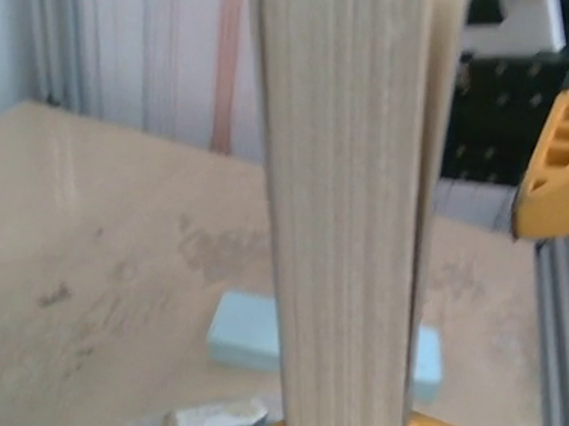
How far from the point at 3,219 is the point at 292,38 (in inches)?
25.79

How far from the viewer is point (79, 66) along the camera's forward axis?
0.889 metres

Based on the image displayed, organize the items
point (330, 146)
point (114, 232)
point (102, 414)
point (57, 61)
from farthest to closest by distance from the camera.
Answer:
point (57, 61)
point (114, 232)
point (102, 414)
point (330, 146)

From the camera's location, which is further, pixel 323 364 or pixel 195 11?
pixel 195 11

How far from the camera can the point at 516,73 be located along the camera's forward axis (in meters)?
0.239

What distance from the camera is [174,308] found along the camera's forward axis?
0.549 m

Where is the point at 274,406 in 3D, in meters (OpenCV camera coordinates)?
(-0.007, 0.151, 0.464)

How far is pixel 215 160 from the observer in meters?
0.783

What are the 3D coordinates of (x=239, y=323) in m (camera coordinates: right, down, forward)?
(-0.037, 0.092, 0.504)

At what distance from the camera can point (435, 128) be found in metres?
0.042

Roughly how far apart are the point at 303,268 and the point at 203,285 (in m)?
0.542

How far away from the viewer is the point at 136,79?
872 millimetres

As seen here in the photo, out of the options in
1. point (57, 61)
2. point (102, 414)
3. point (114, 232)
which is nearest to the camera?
point (102, 414)

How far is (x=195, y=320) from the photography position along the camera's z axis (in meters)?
0.538

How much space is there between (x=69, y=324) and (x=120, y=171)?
26.0 cm

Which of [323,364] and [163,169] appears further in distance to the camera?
[163,169]

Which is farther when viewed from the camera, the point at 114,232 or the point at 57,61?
the point at 57,61

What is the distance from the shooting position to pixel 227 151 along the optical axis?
881 mm

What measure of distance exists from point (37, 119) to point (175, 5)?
0.235 meters

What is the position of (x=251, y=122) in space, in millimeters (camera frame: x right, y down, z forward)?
(-44, -126, 848)

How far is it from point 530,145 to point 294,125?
233 mm

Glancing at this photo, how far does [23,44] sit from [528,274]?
0.738 metres

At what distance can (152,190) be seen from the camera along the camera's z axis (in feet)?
2.317
